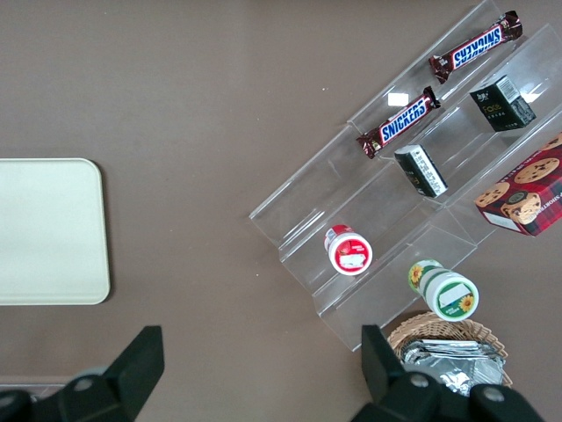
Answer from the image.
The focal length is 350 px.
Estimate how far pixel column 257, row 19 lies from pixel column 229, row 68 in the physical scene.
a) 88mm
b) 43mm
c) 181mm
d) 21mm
a)
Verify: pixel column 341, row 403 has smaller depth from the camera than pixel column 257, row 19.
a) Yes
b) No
b)
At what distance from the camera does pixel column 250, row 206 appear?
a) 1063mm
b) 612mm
b)
